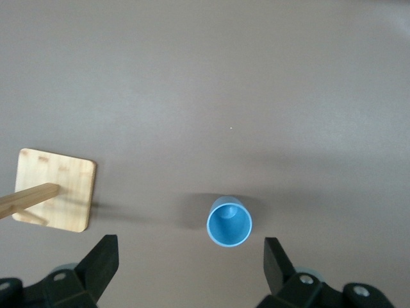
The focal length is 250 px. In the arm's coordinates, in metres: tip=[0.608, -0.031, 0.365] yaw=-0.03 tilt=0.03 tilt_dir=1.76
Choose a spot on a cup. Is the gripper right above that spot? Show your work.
Cup: at (228, 221)
Spot straight below the gripper: (203, 176)
Gap right in the image ~ 0.052 m
Gap up in the image ~ -0.094 m
Image right, in the arm's axes = (cos(yaw), sin(yaw)) = (cos(-0.03), sin(-0.03)) = (1.000, -0.030)
Image up, in the arm's axes = (-sin(yaw), cos(yaw)) = (0.030, 1.000)
Move = gap right * image right + gap up * image up = 0.052 * (1.000, -0.030) + (-0.094) * (0.030, 1.000) = (0.049, -0.096) m
Target = tip + move = (0.608, -0.031) + (0.049, -0.096) = (0.657, -0.127) m
Distance to move = sqrt(0.049**2 + (-0.096)**2) = 0.108 m
Lined up (within 0.02 m)? 0.108 >= 0.02, so no
